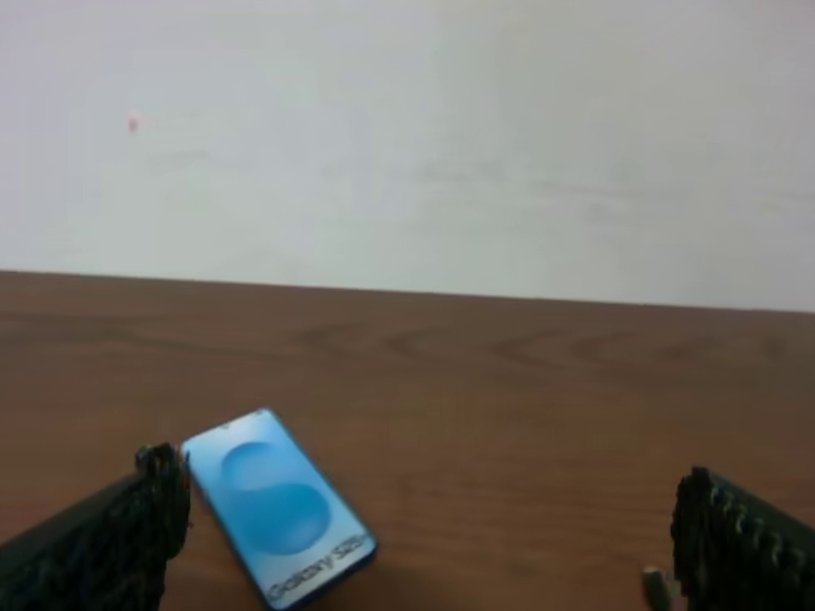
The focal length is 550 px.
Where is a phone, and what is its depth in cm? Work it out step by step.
Pixel: (299, 537)
Edge pixels: (226, 533), (321, 477)
Apparent span = sqrt((321 - 226)^2 + (533 - 477)^2) = 110 px
Physical span ≈ 7.1 cm
Distance = focal length * physical span / apparent span = 550 * 7.1 / 110 = 35.5 cm
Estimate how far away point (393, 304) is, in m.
0.615
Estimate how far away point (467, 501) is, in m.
0.402
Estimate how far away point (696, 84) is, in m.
0.555
